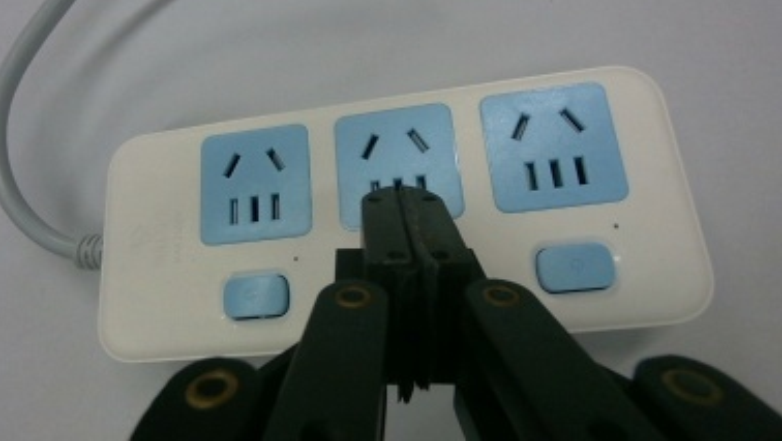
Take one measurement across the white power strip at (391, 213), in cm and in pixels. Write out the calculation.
Physical size ≈ 16.4 cm
Edges: (105, 235), (687, 192)
Apparent size = sqrt((687 - 105)^2 + (235 - 192)^2) = 584 px
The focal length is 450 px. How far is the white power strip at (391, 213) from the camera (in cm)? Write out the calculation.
Distance from the camera = focal length * physical size / apparent size = 450 * 16.4 / 584 = 12.6 cm
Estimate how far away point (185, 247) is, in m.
0.13
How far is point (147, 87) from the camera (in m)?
0.18
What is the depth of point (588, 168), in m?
0.12
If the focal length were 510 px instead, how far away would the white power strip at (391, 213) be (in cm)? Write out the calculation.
Distance from the camera = focal length * physical size / apparent size = 510 * 16.4 / 584 = 14.3 cm
